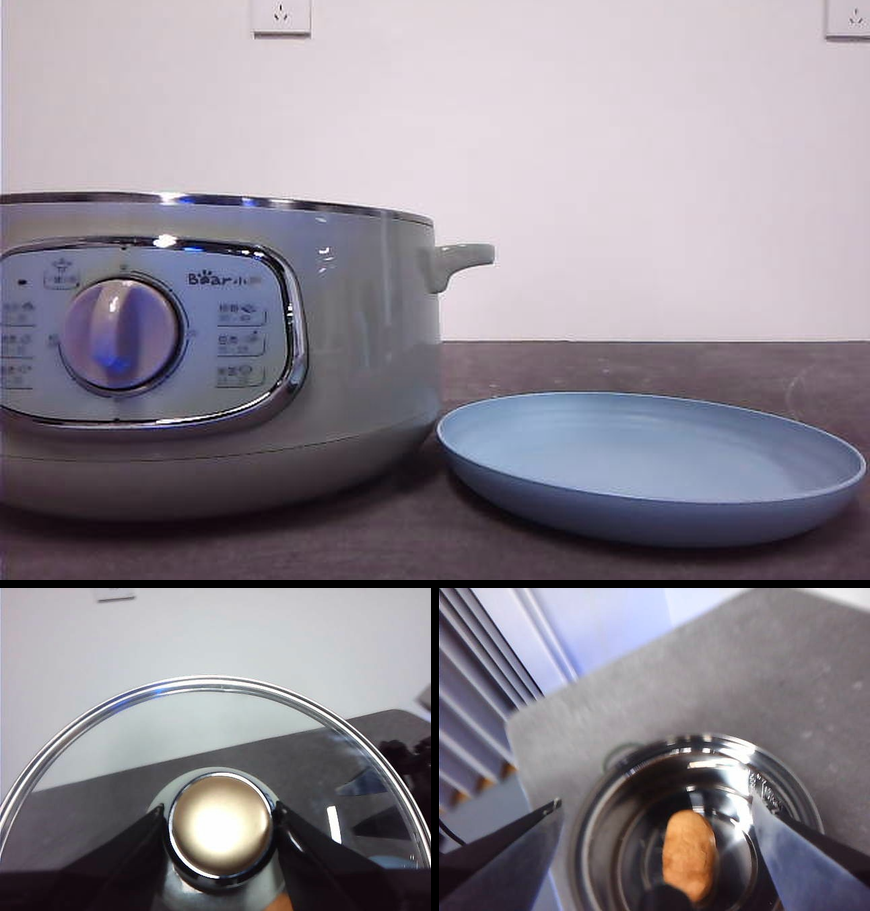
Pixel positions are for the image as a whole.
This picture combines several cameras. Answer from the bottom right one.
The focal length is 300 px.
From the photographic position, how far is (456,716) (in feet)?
4.62

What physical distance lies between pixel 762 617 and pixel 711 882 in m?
0.62

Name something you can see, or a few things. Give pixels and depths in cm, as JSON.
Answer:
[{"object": "open steamer", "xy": [642, 820], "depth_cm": 38.7}]

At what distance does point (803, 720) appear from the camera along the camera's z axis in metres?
0.50

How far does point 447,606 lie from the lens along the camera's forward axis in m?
1.10

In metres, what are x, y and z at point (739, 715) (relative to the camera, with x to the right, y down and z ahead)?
(0.139, -0.058, 0.534)

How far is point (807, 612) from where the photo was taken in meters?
0.67

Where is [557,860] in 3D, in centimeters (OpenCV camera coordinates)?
(-14.7, 16.1, 43.9)

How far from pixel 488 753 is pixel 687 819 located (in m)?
1.61

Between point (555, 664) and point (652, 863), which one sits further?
point (555, 664)

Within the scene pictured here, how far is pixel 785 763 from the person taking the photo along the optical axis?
45.6 cm

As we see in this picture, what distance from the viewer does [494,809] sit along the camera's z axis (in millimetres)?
1600

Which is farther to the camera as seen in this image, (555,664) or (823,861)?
(555,664)

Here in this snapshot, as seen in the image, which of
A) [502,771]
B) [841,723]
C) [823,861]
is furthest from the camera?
[502,771]

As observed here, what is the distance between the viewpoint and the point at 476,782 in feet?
5.58

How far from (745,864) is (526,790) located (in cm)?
38.5

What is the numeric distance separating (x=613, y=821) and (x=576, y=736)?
28.8 centimetres

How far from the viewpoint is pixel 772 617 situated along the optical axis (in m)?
0.69
